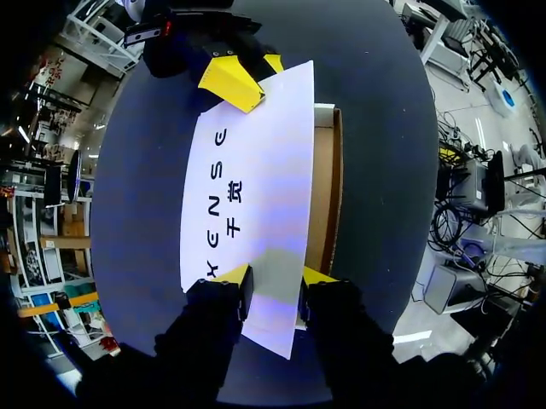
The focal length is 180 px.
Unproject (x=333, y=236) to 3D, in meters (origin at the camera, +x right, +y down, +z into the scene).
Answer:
(0.056, 0.034, 0.161)

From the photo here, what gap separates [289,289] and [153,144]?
0.919 ft

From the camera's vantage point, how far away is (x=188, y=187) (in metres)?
0.17

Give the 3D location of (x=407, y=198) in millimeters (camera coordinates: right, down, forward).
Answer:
(138, -1, 151)

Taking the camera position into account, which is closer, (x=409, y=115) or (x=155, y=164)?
(x=409, y=115)

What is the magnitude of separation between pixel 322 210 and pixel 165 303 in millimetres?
274

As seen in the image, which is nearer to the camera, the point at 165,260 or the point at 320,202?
the point at 320,202

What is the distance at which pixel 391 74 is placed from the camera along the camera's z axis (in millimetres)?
155

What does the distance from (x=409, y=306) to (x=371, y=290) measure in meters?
1.04

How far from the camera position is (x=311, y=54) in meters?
0.18

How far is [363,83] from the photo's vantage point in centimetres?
16.4

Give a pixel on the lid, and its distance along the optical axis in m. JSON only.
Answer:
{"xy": [248, 188], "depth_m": 0.112}

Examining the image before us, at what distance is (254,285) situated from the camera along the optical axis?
102mm

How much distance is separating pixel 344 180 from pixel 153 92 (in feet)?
1.21

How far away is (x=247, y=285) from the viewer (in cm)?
9.1

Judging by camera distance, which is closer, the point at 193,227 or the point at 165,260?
the point at 193,227

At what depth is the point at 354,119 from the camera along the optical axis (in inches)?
6.53

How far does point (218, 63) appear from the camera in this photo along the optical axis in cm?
7.5
